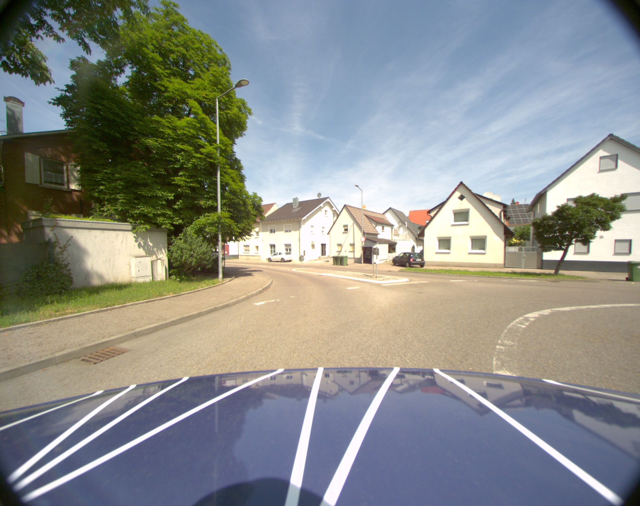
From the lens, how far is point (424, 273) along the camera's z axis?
16.4 metres

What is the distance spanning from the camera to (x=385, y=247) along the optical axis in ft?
88.6

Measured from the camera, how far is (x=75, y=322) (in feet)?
15.8

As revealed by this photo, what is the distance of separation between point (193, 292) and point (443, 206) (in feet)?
69.5

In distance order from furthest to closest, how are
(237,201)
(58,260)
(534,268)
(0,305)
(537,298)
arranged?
(534,268), (237,201), (537,298), (58,260), (0,305)

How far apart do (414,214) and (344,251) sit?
126 ft

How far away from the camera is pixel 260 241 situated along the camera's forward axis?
36.5 m

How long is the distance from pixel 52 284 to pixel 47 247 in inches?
76.5

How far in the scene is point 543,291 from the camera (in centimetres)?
976

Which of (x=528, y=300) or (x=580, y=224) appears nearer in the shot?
(x=528, y=300)

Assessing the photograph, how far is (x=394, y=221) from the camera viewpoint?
117 ft

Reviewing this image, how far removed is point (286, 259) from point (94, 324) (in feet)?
85.6

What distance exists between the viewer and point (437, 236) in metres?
21.4

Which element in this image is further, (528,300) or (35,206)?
(35,206)

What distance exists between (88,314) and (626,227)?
2723cm

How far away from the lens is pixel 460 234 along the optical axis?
20.2m

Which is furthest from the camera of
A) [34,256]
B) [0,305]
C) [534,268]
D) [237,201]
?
[534,268]

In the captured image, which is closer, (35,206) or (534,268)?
(35,206)

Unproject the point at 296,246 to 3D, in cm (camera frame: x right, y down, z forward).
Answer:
(-354, -130, 3212)

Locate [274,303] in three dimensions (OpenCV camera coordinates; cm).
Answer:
(-153, 158, 741)

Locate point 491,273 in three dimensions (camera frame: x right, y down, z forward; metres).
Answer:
(11.23, 1.22, 14.84)

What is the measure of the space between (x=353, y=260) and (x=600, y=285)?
18.8 metres

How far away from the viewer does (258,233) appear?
122 feet
